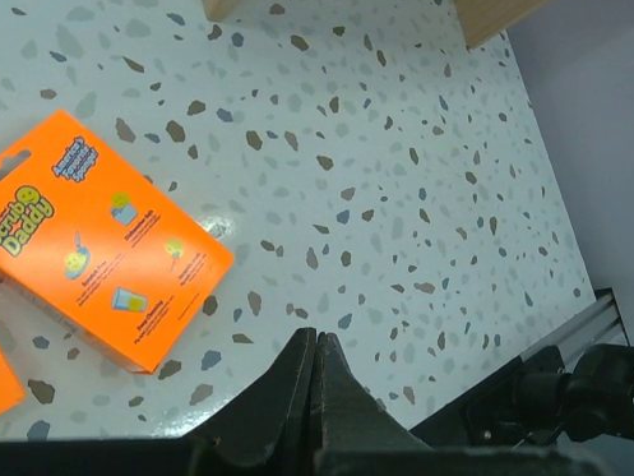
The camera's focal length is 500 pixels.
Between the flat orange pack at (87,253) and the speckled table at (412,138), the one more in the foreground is the flat orange pack.
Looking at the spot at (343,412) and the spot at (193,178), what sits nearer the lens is the spot at (343,412).
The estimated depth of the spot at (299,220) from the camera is 46.3 cm.
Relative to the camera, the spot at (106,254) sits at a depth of 32.3 cm.
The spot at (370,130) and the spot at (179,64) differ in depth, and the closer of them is the spot at (179,64).
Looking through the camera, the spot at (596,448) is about 63.1 cm away.
